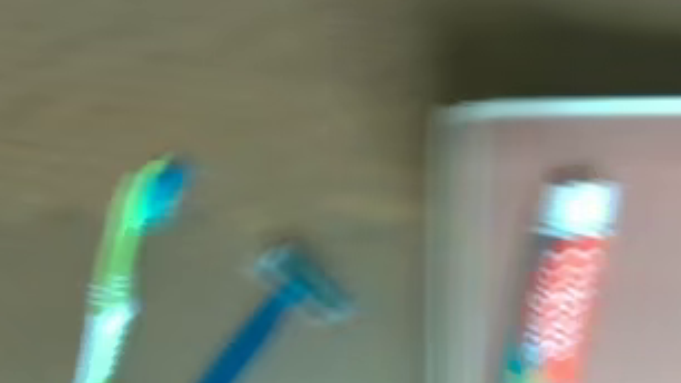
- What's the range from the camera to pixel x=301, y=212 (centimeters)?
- approx. 33.6 centimeters
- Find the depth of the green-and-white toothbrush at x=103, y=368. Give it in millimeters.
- approx. 329 millimeters
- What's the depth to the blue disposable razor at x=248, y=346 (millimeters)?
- approx. 326 millimeters
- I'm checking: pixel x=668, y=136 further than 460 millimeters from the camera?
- no
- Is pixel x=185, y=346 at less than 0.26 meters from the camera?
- no
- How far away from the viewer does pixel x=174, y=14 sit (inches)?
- approx. 14.1 inches
